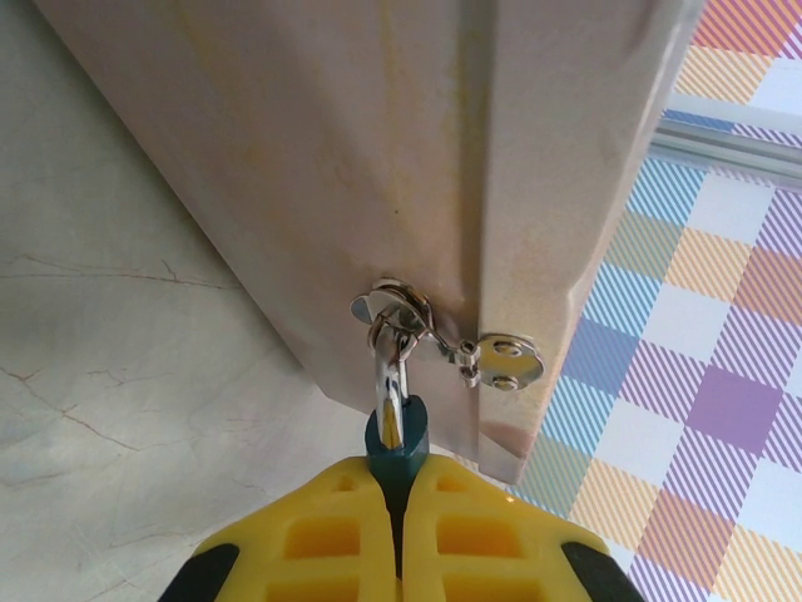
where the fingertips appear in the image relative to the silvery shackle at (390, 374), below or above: below
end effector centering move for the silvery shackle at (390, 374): left by 0.1 cm / up by 2.1 cm
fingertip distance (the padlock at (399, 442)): 1.3 cm
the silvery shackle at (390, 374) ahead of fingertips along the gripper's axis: 0.7 cm
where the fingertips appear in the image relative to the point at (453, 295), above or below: below
